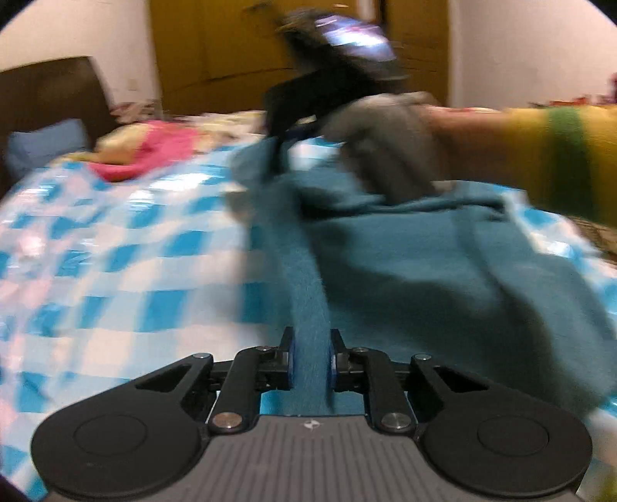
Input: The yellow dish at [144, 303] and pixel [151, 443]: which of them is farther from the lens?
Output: I don't see the yellow dish anywhere in the frame.
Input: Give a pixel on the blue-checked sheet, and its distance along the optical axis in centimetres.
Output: [116, 251], 35.6 centimetres
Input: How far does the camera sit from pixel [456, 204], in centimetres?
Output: Pixel [456, 204] lies at roughly 36.2 centimetres from the camera.
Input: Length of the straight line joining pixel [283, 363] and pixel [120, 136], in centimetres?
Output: Taking depth into account, pixel [283, 363] and pixel [120, 136] are 86.5 centimetres apart.
